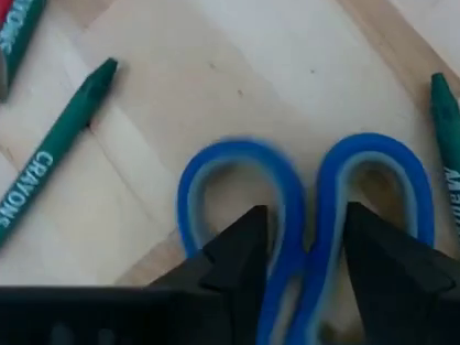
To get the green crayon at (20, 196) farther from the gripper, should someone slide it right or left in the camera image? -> Left.
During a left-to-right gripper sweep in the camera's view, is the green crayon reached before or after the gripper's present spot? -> Before.
